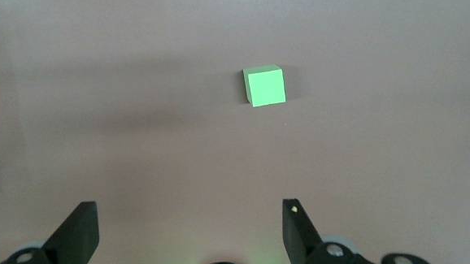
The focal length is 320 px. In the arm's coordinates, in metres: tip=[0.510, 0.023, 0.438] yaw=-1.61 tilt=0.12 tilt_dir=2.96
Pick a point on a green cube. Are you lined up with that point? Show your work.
Green cube: at (264, 80)
Spot straight below the gripper: (207, 67)
Gap right in the image: about 0.099 m
Gap up in the image: about -0.015 m
Image right, in the arm's axes = (cos(yaw), sin(yaw)) = (cos(-1.61), sin(-1.61)) = (-0.039, -0.999)
Image up, in the arm's axes = (-sin(yaw), cos(yaw)) = (0.999, -0.039)
Move = gap right * image right + gap up * image up = 0.099 * (-0.039, -0.999) + (-0.015) * (0.999, -0.039) = (-0.019, -0.098) m
New position = tip + move = (0.510, 0.023) + (-0.019, -0.098) = (0.491, -0.075) m
Length of the move = sqrt((-0.019)^2 + (-0.098)^2) = 0.100 m
Lined up (within 0.02 m)? 0.100 >= 0.02, so no
